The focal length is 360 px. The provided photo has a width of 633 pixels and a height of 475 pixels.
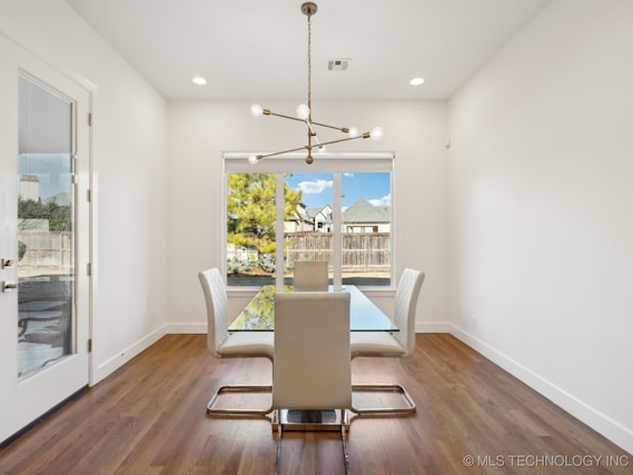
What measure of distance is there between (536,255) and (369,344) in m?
1.53

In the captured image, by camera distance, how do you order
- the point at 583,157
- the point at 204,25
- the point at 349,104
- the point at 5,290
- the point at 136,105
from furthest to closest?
the point at 349,104 > the point at 136,105 > the point at 204,25 > the point at 583,157 > the point at 5,290

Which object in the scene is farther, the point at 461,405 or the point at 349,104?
the point at 349,104

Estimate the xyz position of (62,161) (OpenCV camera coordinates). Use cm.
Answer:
(-183, -55, 257)

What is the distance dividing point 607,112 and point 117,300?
13.0 ft

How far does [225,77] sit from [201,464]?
348cm

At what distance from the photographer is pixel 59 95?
256 cm

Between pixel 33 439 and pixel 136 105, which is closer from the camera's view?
pixel 33 439

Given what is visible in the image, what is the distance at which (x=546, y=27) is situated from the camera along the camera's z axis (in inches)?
107

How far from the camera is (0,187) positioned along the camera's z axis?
6.58 ft

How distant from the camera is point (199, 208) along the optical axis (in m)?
4.42

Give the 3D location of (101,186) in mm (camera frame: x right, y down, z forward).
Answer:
(-1824, -435, 3028)

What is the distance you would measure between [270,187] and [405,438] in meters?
3.31

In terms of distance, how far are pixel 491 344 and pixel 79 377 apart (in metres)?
3.57

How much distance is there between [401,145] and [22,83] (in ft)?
12.1

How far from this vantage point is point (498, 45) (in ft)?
10.7

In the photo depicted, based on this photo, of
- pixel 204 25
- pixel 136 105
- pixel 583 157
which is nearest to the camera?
pixel 583 157

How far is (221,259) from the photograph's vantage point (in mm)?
4473

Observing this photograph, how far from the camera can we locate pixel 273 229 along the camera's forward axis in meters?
4.66

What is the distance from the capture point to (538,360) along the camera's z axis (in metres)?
2.80

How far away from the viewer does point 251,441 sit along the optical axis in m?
2.09

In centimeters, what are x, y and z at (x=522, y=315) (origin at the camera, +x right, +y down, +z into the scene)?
(170, 64, 303)

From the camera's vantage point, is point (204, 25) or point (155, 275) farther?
point (155, 275)
